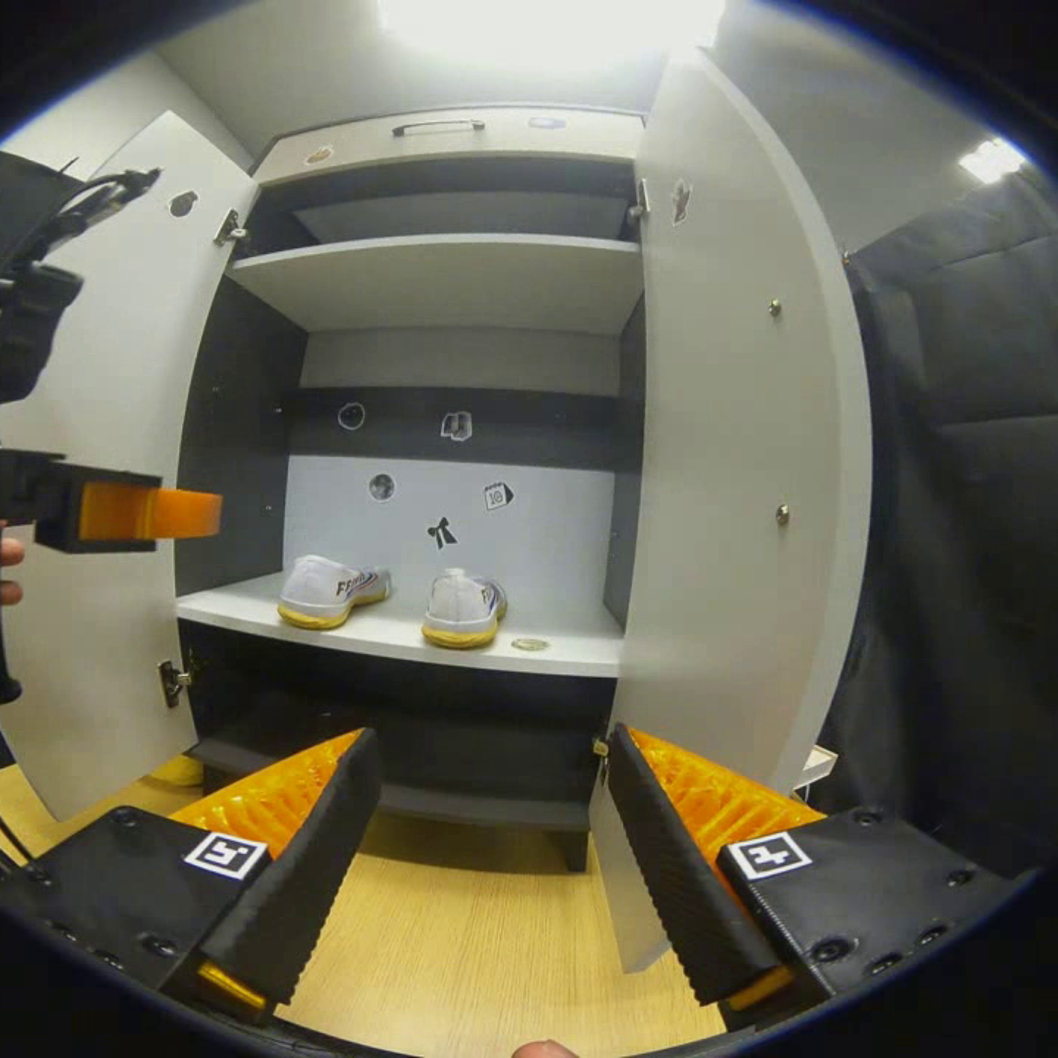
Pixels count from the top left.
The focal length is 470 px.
The physical width of the shoe at (466, 612) comes out to 6.5 centimeters.
Along the camera's viewing axis, the shoe at (466, 612) is 40.4 centimeters out.
